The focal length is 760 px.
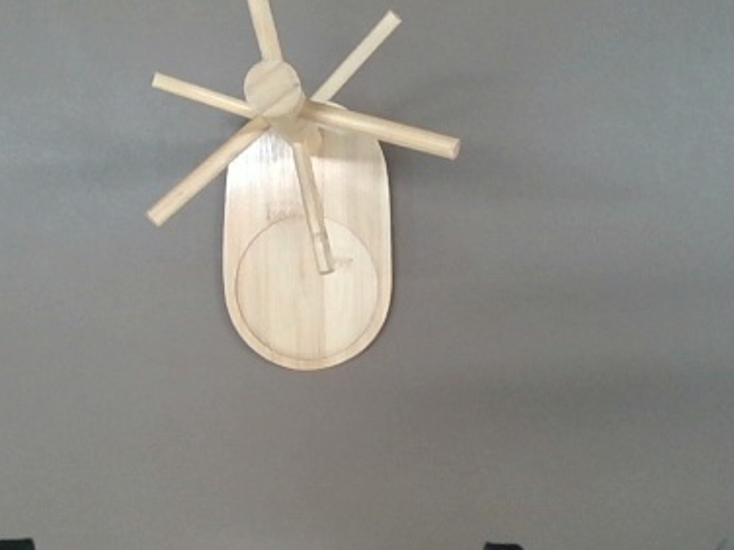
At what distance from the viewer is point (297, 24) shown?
2.009 ft

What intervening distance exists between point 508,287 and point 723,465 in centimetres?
24.2

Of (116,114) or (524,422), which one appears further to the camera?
(524,422)

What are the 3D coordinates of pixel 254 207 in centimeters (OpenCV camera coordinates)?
(-9.2, -5.4, 61.1)

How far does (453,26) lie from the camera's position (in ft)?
2.030

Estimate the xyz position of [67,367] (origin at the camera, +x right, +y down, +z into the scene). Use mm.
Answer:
(-258, 80, 629)

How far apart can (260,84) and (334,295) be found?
0.308 metres

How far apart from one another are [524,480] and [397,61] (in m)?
0.369

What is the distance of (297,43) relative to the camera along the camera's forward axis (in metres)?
0.614

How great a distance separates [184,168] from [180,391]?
7.42 inches

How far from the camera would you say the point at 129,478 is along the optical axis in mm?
642

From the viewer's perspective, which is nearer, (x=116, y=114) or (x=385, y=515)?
(x=116, y=114)

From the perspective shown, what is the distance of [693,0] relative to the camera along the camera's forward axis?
627mm

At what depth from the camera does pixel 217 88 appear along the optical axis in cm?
61.4

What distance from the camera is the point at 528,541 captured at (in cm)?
66.3

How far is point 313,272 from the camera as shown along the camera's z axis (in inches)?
24.38

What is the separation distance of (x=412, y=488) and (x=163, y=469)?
0.218 metres

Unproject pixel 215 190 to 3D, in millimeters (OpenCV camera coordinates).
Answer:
(-126, -70, 621)

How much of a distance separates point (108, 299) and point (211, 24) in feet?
0.795

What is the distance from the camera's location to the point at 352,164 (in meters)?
0.611
